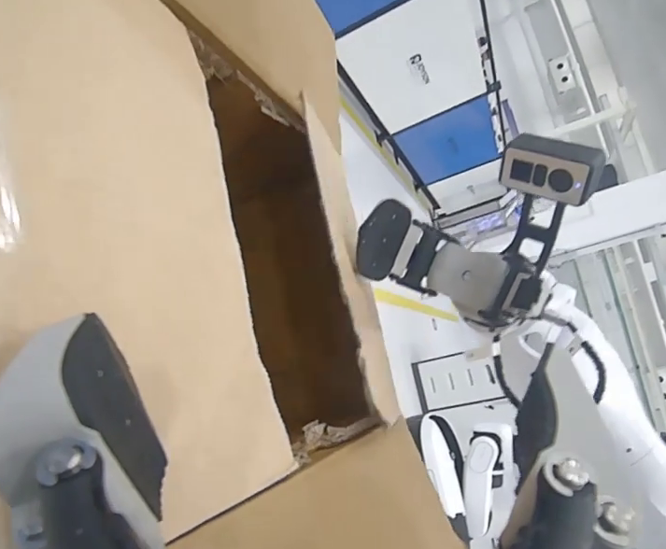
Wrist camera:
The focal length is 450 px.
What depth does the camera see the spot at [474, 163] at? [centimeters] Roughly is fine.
477 centimeters.
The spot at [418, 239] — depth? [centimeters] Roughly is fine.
33 centimeters.
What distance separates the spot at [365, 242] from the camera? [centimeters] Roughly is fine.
32 centimeters.
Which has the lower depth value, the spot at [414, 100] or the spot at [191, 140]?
The spot at [191, 140].
